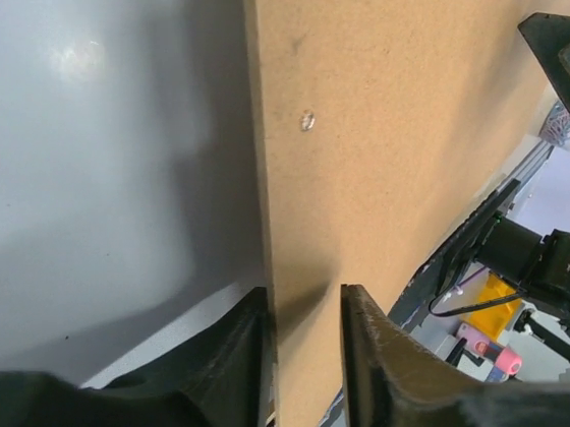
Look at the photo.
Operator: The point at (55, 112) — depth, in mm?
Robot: Roughly 87 mm.
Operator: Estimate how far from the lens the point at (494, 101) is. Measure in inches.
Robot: I'd say 11.4 in.
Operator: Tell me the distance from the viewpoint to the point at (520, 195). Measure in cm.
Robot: Estimated at 63.3 cm.
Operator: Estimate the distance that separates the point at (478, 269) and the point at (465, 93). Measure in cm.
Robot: The distance is about 44.9 cm.
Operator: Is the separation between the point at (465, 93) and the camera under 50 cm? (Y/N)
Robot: Y
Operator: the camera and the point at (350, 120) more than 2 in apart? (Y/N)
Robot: Y
